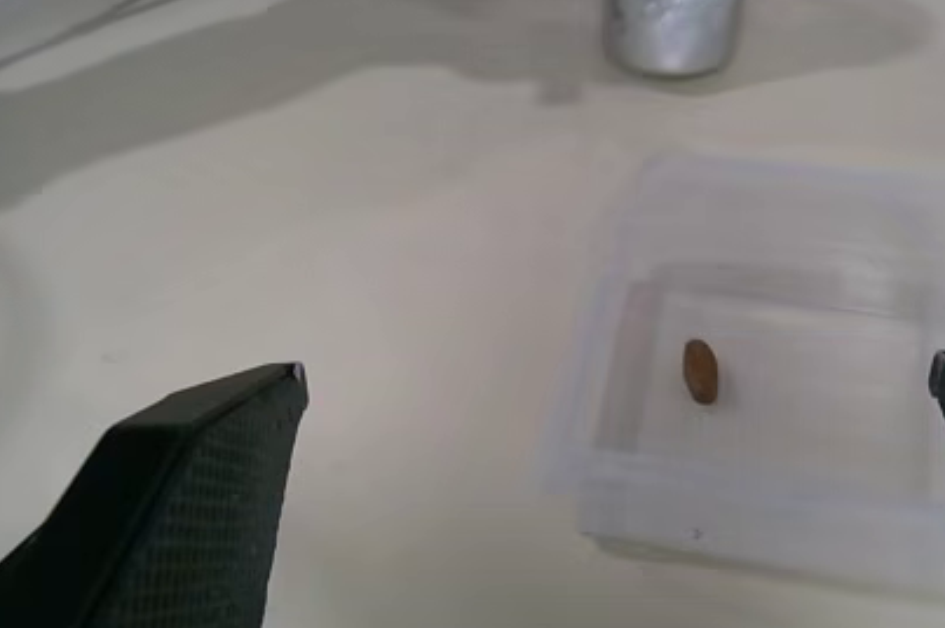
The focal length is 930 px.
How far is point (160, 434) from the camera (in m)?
0.075
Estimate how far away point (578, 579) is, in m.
0.246
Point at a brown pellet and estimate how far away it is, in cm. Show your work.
Pixel: (699, 366)
Edges: (701, 340), (701, 404)
Span in pixels = 404 - 340 = 64 px
Physical span ~ 1.9 cm
Depth = focal length * physical span / span in pixels = 930 * 1.9 / 64 = 27.6 cm
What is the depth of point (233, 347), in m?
0.305
